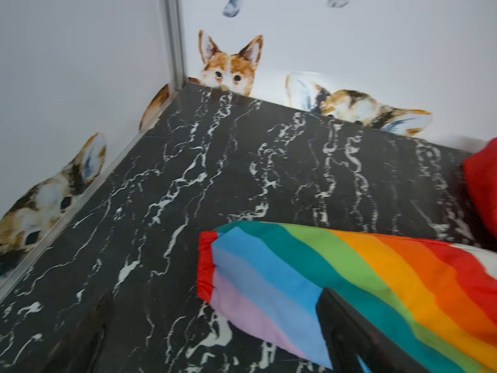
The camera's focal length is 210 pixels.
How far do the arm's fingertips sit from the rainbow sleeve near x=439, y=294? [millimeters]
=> About 290 mm
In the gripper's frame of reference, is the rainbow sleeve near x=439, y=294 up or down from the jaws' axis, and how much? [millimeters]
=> Down by 122 mm
